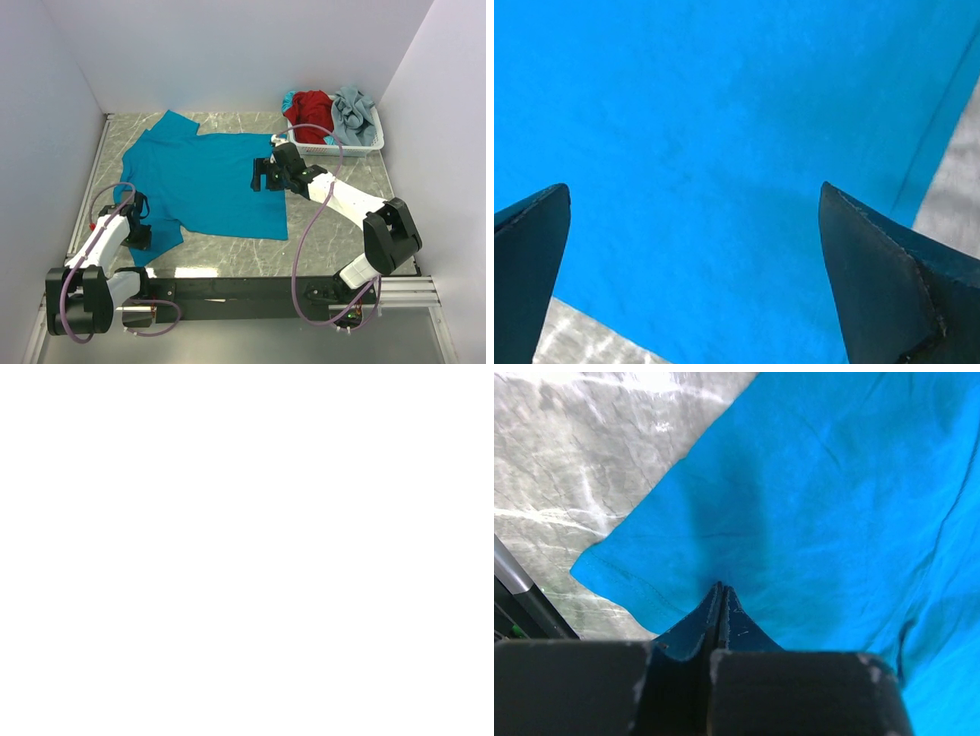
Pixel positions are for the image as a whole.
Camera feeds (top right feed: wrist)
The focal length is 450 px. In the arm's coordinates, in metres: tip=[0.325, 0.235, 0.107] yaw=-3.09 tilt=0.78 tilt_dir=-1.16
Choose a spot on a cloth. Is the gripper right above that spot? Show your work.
Cloth: pixel (677, 32)
Spot straight below the gripper: (759, 149)
Error right in the image ≈ -0.046 m
Error up in the image ≈ 0.062 m
Image right, in the arm's axes = (cos(yaw), sin(yaw)) = (cos(-3.09), sin(-3.09)) = (-0.999, -0.052)
Image up, in the arm's axes = (-sin(yaw), cos(yaw)) = (0.052, -0.999)
Move = error right · image right + error up · image up = -0.046 · (-0.999, -0.052) + 0.062 · (0.052, -0.999) = (0.049, -0.060) m
Goal = tip + move = (0.325, 0.235) + (0.049, -0.060) = (0.374, 0.175) m
Length of the move = √(0.049² + (-0.060)²) = 0.077 m
Lined up (within 0.02 m)? 0.077 ≥ 0.02, so no
